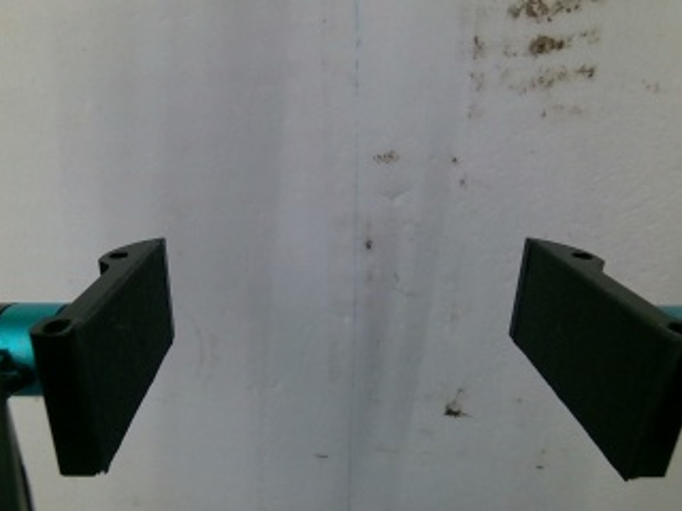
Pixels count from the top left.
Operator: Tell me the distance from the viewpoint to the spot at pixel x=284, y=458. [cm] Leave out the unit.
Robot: 19.5
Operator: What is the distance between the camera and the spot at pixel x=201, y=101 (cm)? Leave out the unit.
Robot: 16.0
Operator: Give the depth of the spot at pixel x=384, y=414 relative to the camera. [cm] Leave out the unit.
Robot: 18.8
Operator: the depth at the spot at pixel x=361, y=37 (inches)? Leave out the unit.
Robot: 6.0
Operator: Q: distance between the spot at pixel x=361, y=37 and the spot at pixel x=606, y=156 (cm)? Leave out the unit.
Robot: 9.1
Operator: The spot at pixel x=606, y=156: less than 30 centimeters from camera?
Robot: Yes.
